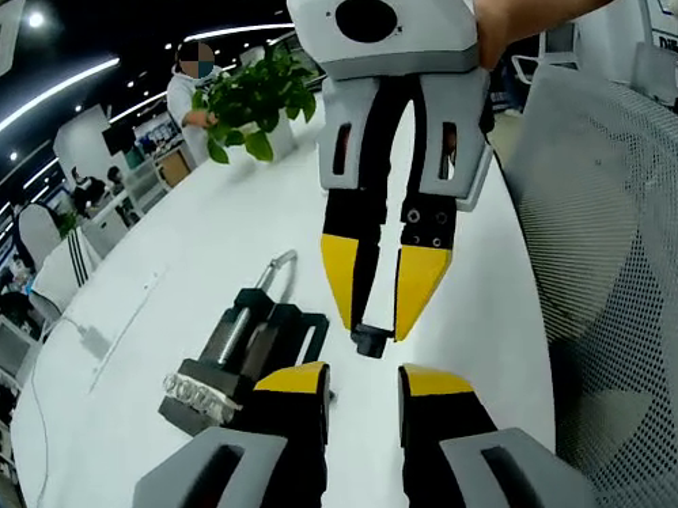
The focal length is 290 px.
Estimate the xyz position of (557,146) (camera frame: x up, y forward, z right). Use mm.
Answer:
(111, 219, 225)

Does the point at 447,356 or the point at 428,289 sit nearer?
the point at 428,289

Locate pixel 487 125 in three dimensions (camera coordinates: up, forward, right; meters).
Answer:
(0.060, 0.111, 0.068)

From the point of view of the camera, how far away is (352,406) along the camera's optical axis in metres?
0.19

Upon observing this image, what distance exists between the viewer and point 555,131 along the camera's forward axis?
22.2 cm

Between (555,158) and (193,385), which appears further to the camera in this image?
(555,158)

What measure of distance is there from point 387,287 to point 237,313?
0.495 feet

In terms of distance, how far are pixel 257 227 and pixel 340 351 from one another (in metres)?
0.30

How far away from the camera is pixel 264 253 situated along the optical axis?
399 mm

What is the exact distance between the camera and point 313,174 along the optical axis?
56.4 cm

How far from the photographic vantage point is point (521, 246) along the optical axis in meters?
0.24

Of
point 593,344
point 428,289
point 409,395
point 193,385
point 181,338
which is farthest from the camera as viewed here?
point 181,338

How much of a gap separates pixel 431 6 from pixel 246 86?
68.6cm

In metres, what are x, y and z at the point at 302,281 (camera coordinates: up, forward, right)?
(-0.031, 0.321, -0.041)

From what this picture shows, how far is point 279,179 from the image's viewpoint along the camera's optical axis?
61.5 centimetres

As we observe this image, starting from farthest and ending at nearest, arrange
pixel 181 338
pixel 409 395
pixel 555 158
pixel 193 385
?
pixel 181 338, pixel 555 158, pixel 193 385, pixel 409 395

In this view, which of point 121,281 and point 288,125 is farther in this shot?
point 288,125

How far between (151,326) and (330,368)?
31.6cm

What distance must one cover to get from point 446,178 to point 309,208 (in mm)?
352

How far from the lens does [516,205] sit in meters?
0.30

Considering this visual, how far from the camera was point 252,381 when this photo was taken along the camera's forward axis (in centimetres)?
20.0

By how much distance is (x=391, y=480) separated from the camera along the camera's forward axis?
0.14 m

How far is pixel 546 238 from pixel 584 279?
0.07 meters
